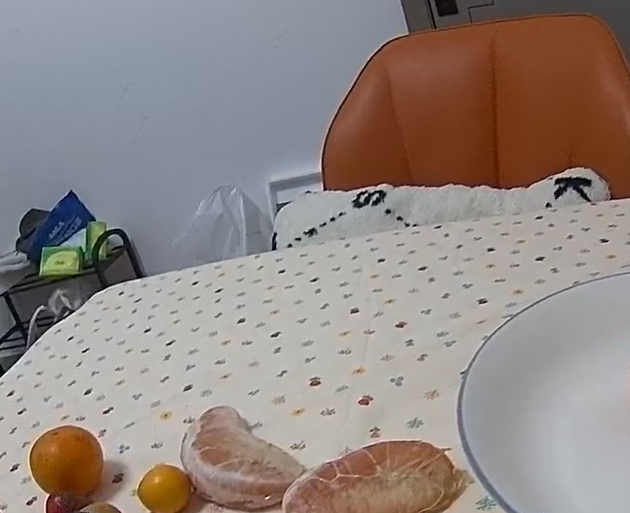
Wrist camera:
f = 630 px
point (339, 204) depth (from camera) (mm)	860
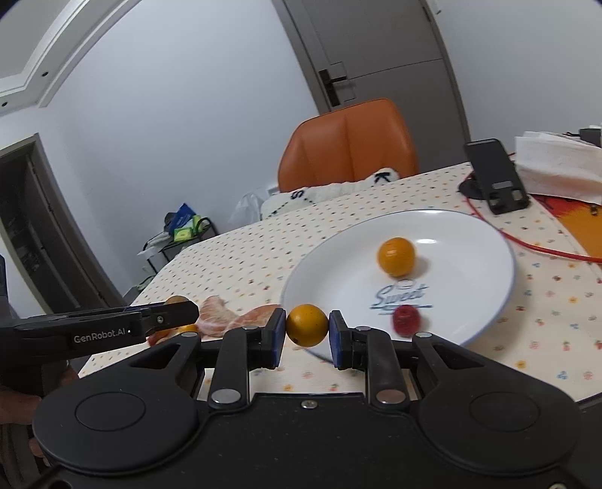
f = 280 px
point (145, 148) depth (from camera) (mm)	1763
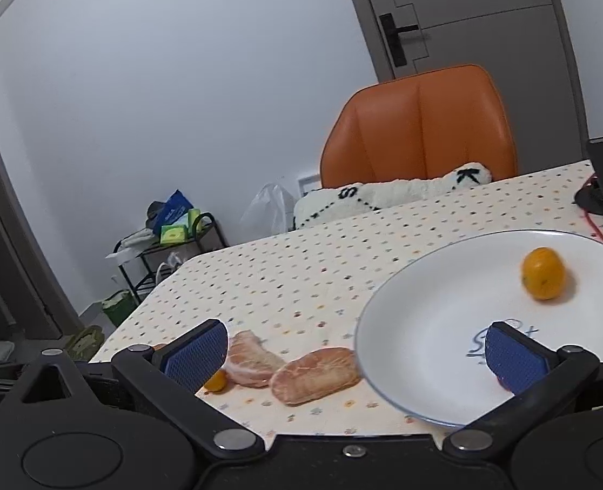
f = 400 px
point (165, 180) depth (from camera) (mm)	2082
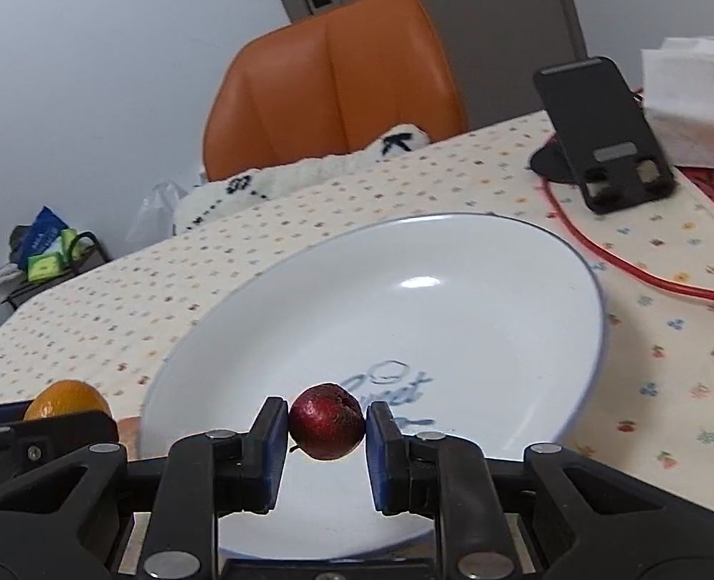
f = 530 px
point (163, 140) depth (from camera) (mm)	1709
